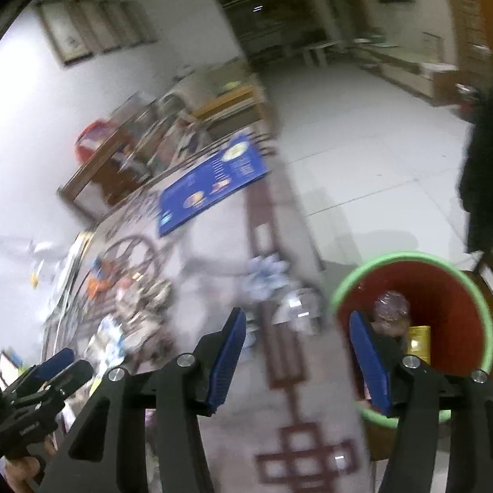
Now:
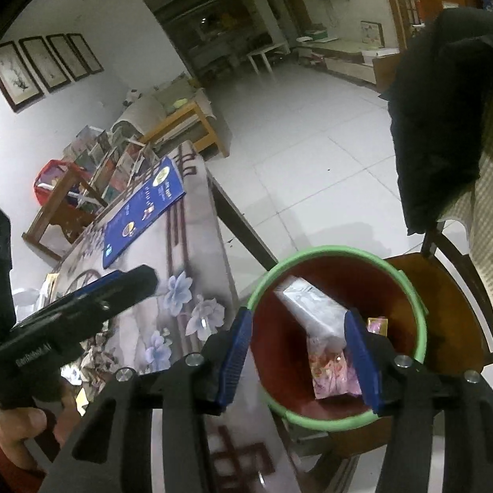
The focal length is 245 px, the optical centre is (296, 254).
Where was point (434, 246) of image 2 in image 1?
[484, 267]
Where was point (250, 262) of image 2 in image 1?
hidden
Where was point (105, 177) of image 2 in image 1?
[152, 145]
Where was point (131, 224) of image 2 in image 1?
[198, 194]
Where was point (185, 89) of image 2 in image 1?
[238, 72]
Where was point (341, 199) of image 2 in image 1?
[389, 206]
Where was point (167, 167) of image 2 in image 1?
[243, 144]
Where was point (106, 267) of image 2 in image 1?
[161, 235]
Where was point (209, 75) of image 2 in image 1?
[261, 63]
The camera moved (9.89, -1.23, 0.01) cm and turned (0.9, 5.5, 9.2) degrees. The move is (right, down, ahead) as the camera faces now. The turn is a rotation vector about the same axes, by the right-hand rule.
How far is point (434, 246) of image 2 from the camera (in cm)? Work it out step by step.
Same point in image 1: (484, 267)
Lens distortion: too large to triangulate
Depth by eye ~ 54.0 cm
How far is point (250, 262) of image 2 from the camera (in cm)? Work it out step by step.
Same point in image 1: hidden, so can't triangulate
Depth by eye ~ 127.8 cm
